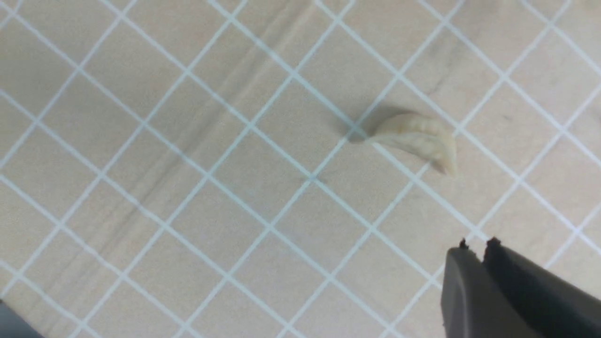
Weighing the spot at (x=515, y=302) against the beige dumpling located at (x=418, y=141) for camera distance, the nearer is the spot at (x=515, y=302).
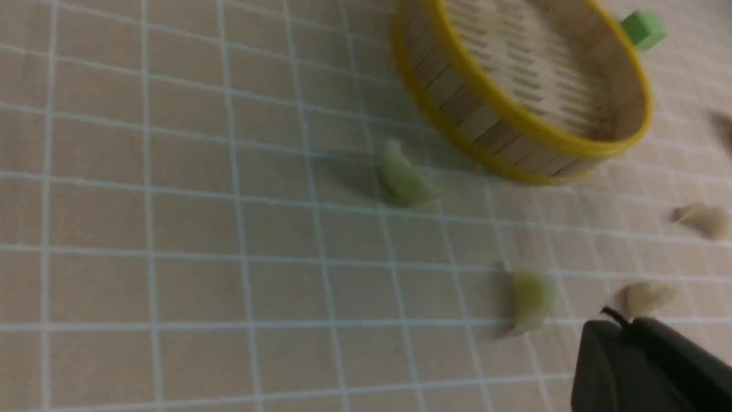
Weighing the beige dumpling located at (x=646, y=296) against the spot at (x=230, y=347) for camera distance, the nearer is the spot at (x=230, y=347).
